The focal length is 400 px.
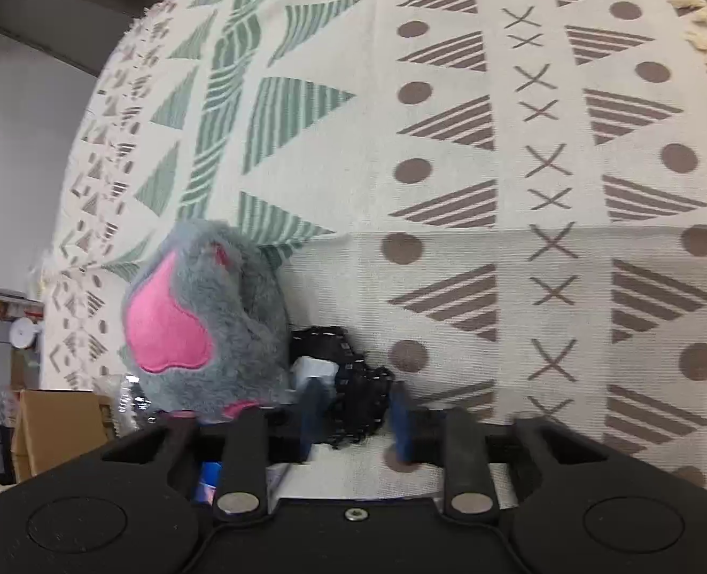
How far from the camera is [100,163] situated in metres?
0.402

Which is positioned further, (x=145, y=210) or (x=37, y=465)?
(x=145, y=210)

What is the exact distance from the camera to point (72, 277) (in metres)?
0.380

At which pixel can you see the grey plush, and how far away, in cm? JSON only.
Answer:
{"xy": [209, 321], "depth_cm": 14.4}

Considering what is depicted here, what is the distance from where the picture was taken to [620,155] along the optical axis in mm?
130

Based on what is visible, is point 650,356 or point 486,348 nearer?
point 650,356

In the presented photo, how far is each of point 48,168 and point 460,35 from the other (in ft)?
4.980

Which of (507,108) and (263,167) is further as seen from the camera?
(263,167)

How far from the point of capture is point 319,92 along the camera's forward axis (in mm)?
208

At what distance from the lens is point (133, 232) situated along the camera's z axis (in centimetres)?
32.1

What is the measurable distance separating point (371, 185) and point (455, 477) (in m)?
0.144

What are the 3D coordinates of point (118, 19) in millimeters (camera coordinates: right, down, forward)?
(-780, -892, 928)

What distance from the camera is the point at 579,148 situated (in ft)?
0.458

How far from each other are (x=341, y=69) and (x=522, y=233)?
0.141 metres

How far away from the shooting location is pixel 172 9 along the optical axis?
379mm

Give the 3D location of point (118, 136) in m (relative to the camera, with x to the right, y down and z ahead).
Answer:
(-0.274, -0.176, 0.383)

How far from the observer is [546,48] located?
151 millimetres

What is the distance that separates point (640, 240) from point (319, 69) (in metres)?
0.193
